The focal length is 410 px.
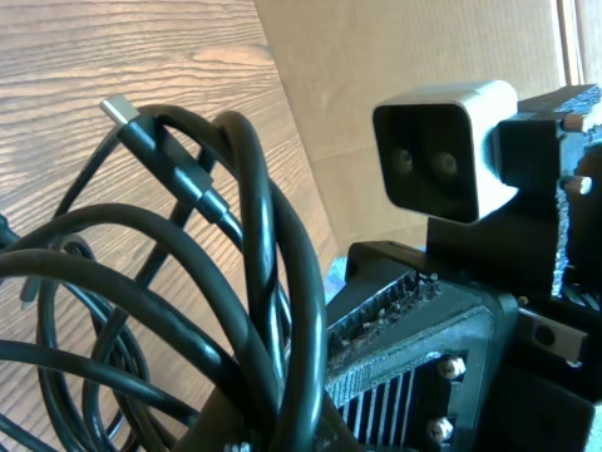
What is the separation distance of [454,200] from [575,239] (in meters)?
0.076

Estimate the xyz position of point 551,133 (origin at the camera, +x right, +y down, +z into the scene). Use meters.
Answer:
(0.068, -0.025, 0.114)

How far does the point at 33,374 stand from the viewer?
273 mm

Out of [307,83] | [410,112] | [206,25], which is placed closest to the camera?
[410,112]

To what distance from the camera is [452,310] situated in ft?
0.398

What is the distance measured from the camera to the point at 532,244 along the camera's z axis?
5.36 inches

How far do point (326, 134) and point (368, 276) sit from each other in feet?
2.114

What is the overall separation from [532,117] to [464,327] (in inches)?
2.49

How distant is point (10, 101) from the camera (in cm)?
29.1

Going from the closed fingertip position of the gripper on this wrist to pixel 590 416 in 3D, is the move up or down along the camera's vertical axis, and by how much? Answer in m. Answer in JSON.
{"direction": "down", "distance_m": 0.018}

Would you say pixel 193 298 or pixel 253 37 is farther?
pixel 253 37

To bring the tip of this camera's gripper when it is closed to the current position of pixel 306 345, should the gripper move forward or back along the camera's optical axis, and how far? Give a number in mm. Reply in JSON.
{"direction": "back", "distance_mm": 26}

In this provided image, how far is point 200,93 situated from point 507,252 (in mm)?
454

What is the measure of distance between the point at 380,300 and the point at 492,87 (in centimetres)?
7.4

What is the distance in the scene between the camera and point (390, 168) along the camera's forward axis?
0.497ft

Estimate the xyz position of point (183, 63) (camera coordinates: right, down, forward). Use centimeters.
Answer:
(-14.3, -19.8, 49.0)

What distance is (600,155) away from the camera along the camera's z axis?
0.515 ft

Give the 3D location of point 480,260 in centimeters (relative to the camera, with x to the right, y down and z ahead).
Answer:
(6.6, 1.3, 15.2)

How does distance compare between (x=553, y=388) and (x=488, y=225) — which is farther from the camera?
(x=488, y=225)

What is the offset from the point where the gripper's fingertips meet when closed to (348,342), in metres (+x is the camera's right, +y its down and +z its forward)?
(0.019, -0.001, 0.022)

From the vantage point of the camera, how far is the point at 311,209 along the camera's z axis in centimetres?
76.5

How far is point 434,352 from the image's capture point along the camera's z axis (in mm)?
119

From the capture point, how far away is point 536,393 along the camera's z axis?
0.408ft

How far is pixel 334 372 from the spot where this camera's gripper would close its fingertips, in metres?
0.020

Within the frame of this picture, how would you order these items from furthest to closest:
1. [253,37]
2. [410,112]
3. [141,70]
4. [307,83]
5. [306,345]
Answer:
[307,83] > [253,37] > [141,70] > [410,112] > [306,345]

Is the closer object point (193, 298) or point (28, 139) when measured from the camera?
point (28, 139)

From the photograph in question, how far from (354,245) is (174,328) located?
0.114 metres
